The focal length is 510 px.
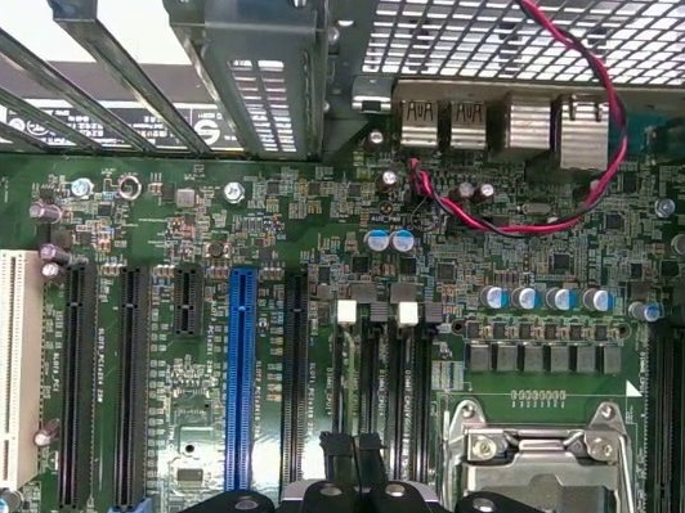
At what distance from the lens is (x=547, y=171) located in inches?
7.39

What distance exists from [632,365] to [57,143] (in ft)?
0.78

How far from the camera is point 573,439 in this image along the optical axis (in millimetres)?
198

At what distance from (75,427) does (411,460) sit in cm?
12.9

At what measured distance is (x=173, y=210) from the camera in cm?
19.6

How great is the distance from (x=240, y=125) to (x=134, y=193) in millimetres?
67

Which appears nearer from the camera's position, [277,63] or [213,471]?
[277,63]

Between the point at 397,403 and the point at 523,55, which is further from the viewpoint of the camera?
the point at 397,403

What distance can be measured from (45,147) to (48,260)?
43 mm

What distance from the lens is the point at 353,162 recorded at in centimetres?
20.1

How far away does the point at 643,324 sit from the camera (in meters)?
0.21

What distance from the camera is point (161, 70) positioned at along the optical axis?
113 mm

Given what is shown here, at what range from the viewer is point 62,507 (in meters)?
0.18

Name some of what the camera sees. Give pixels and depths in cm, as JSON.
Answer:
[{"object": "processor socket", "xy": [542, 454], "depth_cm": 19.5}]

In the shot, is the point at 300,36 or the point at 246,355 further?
the point at 246,355

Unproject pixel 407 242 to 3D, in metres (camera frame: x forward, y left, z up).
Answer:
(0.192, -0.024, 0.005)

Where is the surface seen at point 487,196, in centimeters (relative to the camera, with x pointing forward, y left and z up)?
(19.3, -5.4, 2.3)

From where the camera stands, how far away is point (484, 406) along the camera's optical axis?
0.20 m
